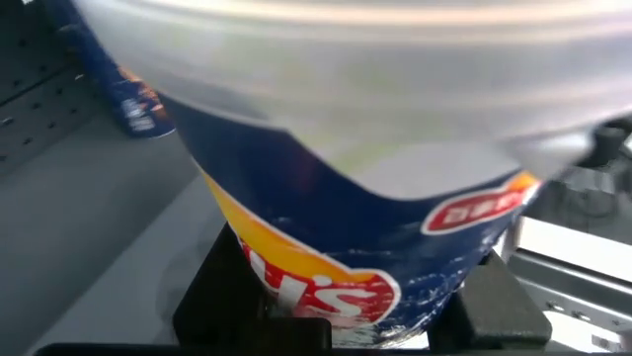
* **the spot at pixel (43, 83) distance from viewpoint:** 29 cm
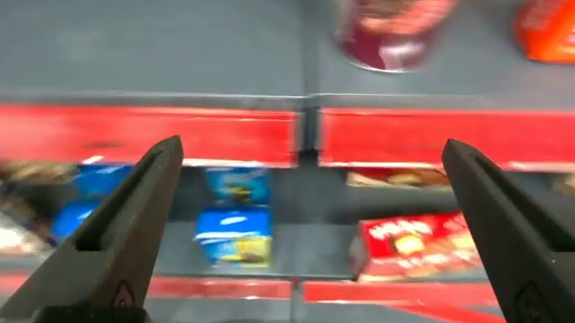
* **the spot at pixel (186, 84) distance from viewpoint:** 23 cm
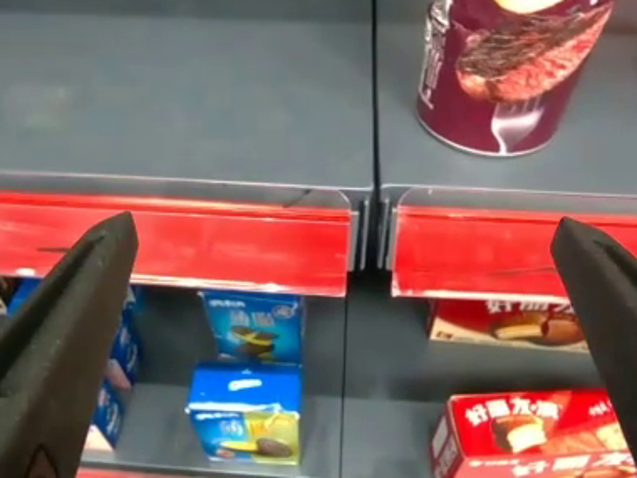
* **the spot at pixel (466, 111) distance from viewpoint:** 23 cm
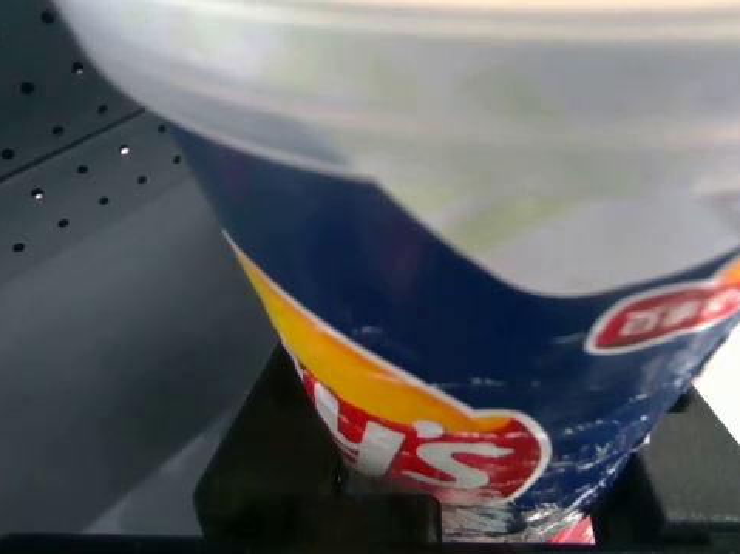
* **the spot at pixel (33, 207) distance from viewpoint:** 29 cm
